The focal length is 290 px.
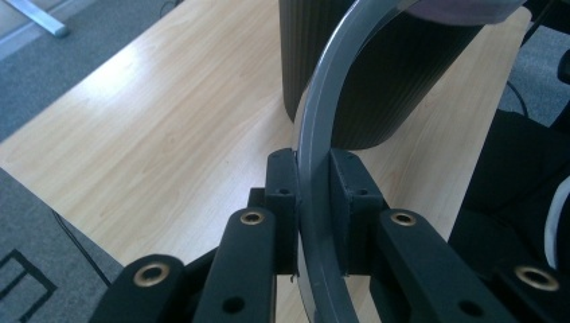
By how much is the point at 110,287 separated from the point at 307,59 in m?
0.291

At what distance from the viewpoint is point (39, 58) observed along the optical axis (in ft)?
4.234

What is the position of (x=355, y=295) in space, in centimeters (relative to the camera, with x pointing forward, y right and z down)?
(34.4, 8.4, 15.9)

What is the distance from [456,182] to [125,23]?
1576 millimetres

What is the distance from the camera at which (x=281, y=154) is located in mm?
106

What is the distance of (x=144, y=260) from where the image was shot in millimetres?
63

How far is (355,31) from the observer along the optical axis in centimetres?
10.9

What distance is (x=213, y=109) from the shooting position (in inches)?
18.14

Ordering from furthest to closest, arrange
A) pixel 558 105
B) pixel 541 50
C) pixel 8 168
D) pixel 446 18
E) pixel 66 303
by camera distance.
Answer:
pixel 541 50
pixel 558 105
pixel 66 303
pixel 8 168
pixel 446 18

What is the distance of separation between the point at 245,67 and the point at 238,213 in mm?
463

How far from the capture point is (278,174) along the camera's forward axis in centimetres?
9.0

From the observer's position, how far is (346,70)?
4.20 inches

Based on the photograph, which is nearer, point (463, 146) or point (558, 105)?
point (463, 146)

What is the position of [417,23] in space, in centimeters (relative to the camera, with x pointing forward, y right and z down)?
(23.1, 10.6, -11.0)

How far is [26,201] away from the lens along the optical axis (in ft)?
3.332

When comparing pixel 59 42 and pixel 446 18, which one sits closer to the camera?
pixel 446 18

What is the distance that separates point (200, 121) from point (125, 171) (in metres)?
0.128

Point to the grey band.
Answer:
(316,141)
